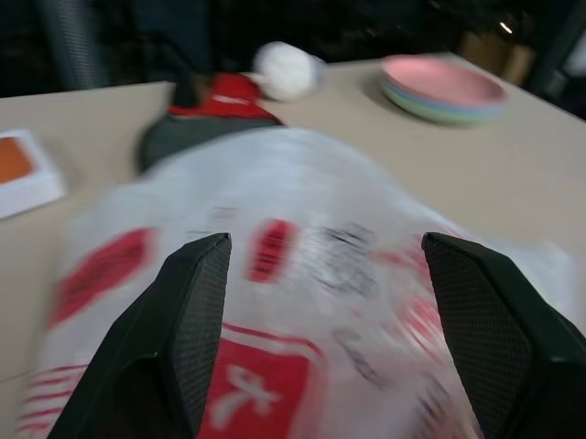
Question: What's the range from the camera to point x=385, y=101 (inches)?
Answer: Around 22.0 in.

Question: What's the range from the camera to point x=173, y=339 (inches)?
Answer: Around 2.4 in.

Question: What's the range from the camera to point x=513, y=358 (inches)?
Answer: Around 2.5 in.

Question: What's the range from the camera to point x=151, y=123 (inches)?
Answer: Around 17.4 in.

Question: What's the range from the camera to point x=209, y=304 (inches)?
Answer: Around 3.2 in.

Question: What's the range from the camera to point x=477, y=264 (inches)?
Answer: Around 3.0 in.

